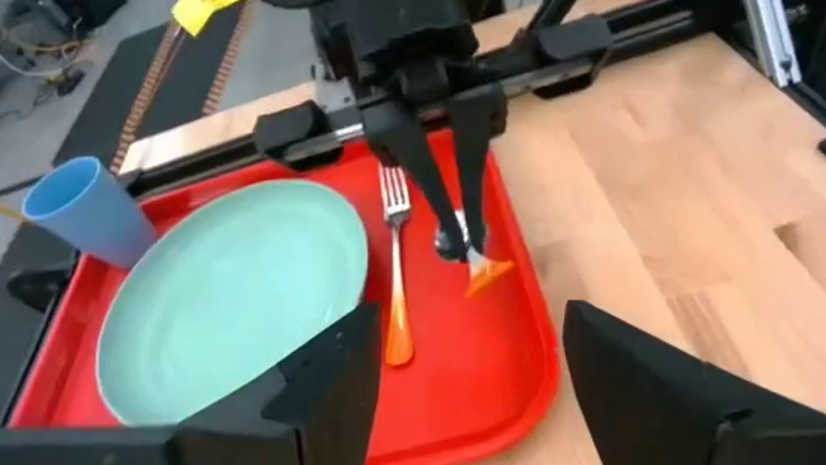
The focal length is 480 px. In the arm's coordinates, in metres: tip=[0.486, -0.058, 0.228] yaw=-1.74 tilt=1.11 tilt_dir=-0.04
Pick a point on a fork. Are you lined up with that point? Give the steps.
Fork: pixel (393, 271)
Where the gripper would land, going straight down: below the picture
Gap right in the picture ~ -0.102 m
Gap up in the picture ~ 0.200 m
Picture right, in the arm's axes = (cos(yaw), sin(yaw)) = (cos(-1.74), sin(-1.74)) = (-0.168, -0.986)
Picture up, in the arm's axes = (-sin(yaw), cos(yaw)) = (0.986, -0.168)
Move = gap right * picture right + gap up * picture up = -0.102 * (-0.168, -0.986) + 0.200 * (0.986, -0.168) = (0.214, 0.067) m
Target = tip + move = (0.486, -0.058) + (0.214, 0.067) = (0.700, 0.009) m
Length of the move = sqrt(0.214**2 + 0.067**2) = 0.224 m
Lined up (within 0.02 m)? 0.224 >= 0.02, so no
